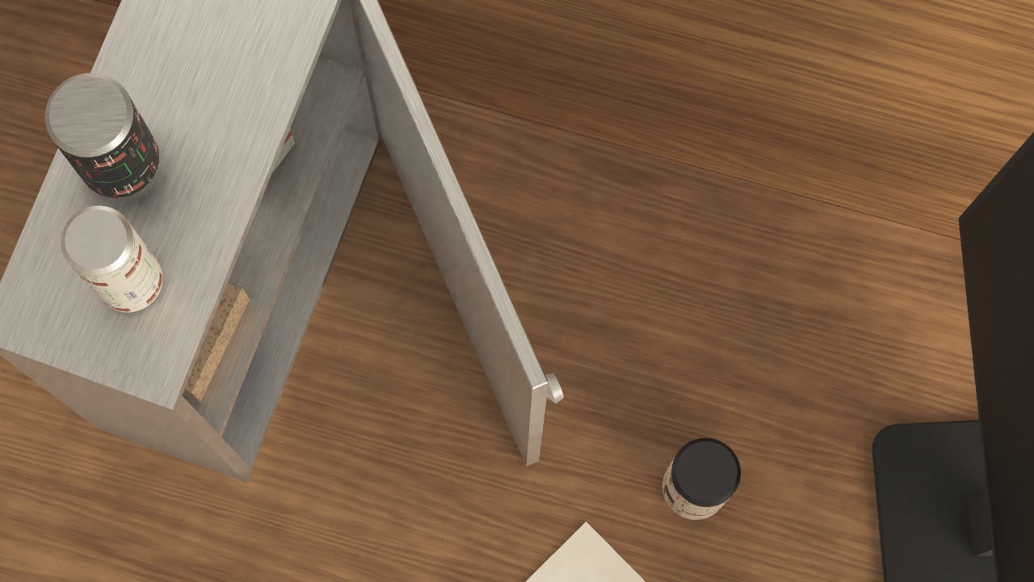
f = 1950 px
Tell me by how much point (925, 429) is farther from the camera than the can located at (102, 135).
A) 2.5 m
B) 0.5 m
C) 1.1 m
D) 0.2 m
B
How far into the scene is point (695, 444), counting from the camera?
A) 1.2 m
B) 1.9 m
B
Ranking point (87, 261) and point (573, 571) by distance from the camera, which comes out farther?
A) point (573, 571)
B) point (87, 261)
A
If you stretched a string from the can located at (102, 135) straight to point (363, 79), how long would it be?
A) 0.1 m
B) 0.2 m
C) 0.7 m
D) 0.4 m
D
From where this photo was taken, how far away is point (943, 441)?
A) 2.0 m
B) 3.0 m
A
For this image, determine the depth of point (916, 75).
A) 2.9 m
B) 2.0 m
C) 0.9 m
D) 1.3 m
B
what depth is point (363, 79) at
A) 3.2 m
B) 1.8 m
B
